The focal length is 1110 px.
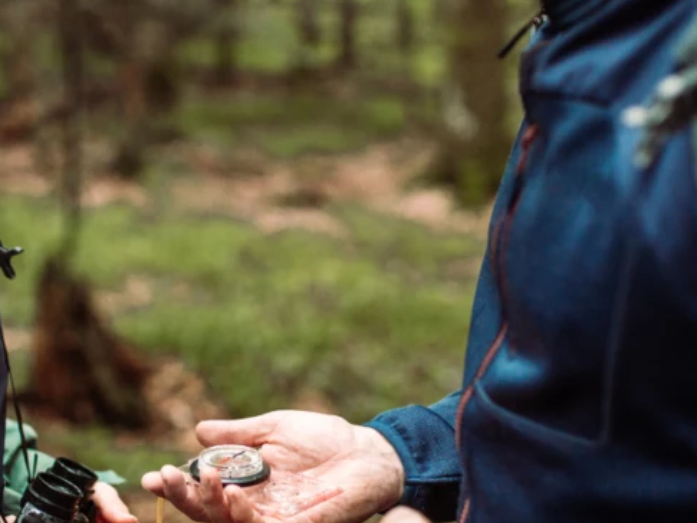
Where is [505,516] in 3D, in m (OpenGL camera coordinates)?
(0.21, -0.34, -1.49)

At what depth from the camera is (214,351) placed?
27.2 ft

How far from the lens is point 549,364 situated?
1376 millimetres

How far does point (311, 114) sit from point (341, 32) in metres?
7.23

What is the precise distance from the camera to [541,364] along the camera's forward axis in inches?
55.2

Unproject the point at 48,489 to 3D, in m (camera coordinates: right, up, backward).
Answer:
(-0.54, -0.41, -1.95)

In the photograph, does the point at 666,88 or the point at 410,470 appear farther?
the point at 410,470

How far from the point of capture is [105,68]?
17.4 m

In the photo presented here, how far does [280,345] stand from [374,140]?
11596 millimetres

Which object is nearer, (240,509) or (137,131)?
(240,509)

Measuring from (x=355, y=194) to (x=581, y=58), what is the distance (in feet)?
44.2

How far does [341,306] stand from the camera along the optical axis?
961 centimetres

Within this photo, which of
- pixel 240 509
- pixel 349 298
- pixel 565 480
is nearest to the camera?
pixel 565 480

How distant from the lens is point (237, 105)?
20894 millimetres

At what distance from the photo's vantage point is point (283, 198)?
14128mm

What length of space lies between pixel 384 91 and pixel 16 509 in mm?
22823

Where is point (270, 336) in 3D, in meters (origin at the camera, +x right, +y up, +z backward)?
(-0.61, -0.59, -8.58)

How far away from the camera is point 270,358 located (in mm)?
8255

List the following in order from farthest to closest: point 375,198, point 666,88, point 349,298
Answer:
1. point 375,198
2. point 349,298
3. point 666,88

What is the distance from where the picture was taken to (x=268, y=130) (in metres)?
19.3

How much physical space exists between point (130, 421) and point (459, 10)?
873 centimetres

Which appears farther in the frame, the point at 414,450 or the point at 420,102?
the point at 420,102

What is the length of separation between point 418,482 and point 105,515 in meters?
0.64
